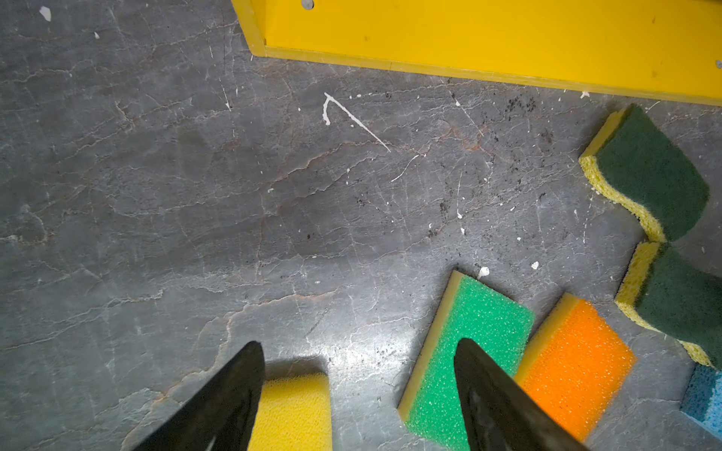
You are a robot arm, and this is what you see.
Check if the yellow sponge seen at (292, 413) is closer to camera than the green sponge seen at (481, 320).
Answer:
Yes
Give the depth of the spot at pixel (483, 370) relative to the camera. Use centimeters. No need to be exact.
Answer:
8 centimeters
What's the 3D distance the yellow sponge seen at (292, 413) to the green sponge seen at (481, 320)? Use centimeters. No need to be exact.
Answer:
15 centimeters
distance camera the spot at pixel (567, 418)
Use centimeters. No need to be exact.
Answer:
20 centimeters
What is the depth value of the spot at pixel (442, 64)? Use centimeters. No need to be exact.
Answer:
22 centimeters
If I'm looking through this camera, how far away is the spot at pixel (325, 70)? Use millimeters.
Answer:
209 millimeters
